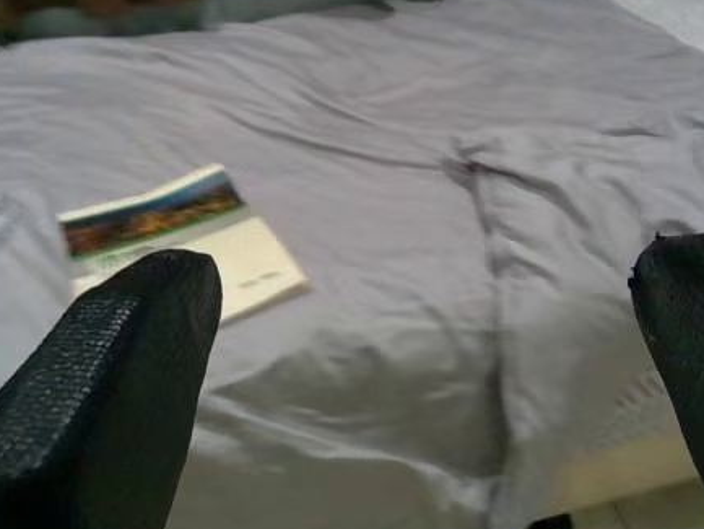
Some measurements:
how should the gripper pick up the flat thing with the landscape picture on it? grip it gently by an edge so it doesn't bend or crease.
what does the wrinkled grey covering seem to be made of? it looks like a soft, thin woven fabric.
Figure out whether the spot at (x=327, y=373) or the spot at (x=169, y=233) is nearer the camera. The spot at (x=327, y=373)
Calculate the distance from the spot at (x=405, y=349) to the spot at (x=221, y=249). 226 millimeters
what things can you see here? a bed with a grey sheet, a book or booklet with a landscape picture, and two black gripper fingers
